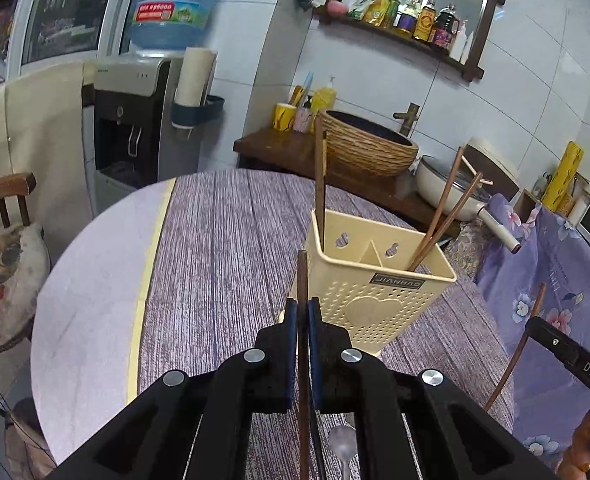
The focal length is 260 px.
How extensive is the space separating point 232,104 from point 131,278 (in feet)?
2.33

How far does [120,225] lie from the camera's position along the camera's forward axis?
1.173ft

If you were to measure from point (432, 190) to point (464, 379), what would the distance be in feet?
1.97

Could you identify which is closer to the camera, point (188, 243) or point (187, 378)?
point (187, 378)

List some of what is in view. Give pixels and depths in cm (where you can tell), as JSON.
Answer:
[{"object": "water dispenser", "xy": [131, 123]}, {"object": "metal spoon", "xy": [343, 447], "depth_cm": 20.2}, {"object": "cream perforated utensil holder", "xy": [369, 285], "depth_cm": 20.8}, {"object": "brown chopstick", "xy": [302, 276]}, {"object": "round worktop", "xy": [226, 251], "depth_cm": 38.6}]

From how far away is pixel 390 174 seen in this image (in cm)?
79.8

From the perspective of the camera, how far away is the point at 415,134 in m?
1.02

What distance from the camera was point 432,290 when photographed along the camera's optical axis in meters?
0.22

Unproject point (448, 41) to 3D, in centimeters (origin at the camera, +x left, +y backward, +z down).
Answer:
(-59.1, -65.9, -77.6)

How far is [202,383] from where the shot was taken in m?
0.07

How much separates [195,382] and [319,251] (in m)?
0.14

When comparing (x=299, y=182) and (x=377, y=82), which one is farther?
(x=377, y=82)

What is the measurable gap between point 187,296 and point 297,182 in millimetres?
421

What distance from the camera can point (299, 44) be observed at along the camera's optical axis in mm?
892

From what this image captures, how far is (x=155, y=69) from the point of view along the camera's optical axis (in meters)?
0.49

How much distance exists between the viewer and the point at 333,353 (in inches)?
3.03

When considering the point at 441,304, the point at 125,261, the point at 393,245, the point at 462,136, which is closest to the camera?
the point at 393,245

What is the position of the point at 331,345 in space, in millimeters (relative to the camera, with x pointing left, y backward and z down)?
(-12, -81, 35)
